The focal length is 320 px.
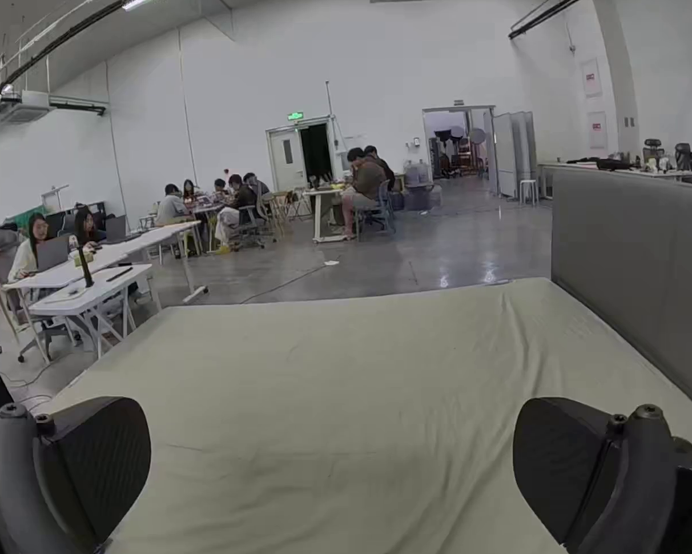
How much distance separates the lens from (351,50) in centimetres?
575.2

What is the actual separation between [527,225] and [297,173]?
15.889 ft

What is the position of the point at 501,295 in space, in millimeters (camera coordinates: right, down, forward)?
(658, 89, 1282)

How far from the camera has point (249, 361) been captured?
42.08 inches

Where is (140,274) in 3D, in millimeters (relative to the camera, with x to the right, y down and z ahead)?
(-1035, 9, 1428)

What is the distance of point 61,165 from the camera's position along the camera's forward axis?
7020mm

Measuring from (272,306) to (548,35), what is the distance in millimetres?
8329

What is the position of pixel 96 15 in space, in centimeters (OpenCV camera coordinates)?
(-310.8, -317.2, 228.3)

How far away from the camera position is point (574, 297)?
1.12m

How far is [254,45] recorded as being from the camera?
5.79 m

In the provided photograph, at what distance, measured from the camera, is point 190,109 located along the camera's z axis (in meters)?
6.37

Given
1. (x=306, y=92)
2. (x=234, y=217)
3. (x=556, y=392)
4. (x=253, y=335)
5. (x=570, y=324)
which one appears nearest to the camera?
(x=556, y=392)

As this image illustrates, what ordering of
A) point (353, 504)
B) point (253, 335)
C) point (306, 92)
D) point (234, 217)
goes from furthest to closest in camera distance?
point (306, 92), point (234, 217), point (253, 335), point (353, 504)

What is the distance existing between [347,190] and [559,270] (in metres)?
3.31

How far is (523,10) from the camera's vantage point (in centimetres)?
494.4

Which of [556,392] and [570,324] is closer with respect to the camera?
[556,392]

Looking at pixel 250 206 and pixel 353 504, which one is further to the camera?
pixel 250 206

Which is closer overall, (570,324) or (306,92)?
(570,324)

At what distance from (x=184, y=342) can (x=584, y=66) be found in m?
8.62

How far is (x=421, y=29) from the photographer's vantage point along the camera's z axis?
5.46 metres

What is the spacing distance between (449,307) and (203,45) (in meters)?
8.03

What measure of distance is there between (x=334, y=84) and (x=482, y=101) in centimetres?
322.3

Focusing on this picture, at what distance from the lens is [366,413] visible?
0.79m
